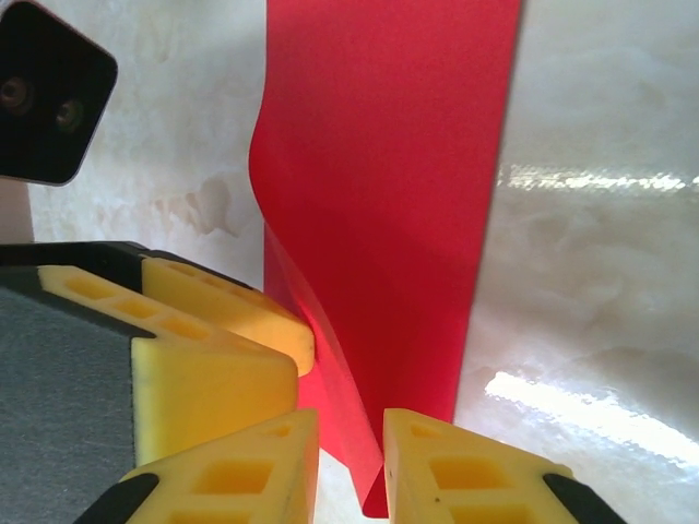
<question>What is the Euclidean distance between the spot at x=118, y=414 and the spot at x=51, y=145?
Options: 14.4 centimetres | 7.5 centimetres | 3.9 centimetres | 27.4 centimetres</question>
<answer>7.5 centimetres</answer>
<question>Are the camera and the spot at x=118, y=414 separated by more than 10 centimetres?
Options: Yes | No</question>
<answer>No</answer>
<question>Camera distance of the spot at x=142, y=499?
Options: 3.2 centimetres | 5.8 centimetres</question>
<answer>5.8 centimetres</answer>
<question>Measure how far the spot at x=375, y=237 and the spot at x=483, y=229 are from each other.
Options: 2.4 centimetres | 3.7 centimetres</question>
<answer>3.7 centimetres</answer>
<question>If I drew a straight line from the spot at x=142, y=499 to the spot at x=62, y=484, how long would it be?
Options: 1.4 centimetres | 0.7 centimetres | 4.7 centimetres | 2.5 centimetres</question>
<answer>2.5 centimetres</answer>
